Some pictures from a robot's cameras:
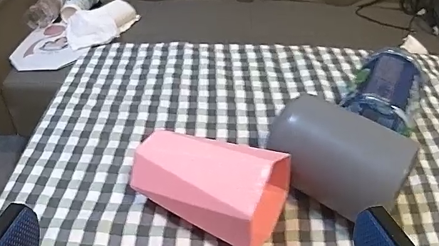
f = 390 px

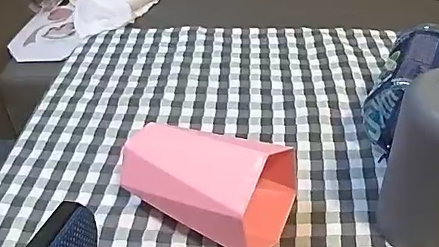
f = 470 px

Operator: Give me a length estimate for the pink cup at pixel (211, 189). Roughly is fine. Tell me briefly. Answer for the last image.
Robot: That's around 11 centimetres.
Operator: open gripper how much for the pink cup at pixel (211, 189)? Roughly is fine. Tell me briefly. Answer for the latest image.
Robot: I'd say 6 centimetres.
